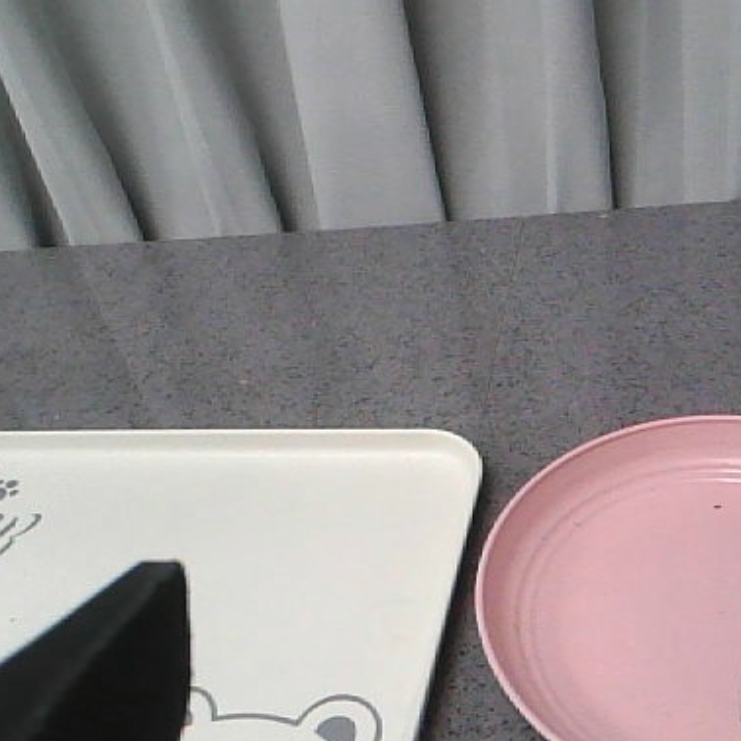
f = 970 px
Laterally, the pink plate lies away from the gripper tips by 7 cm right.
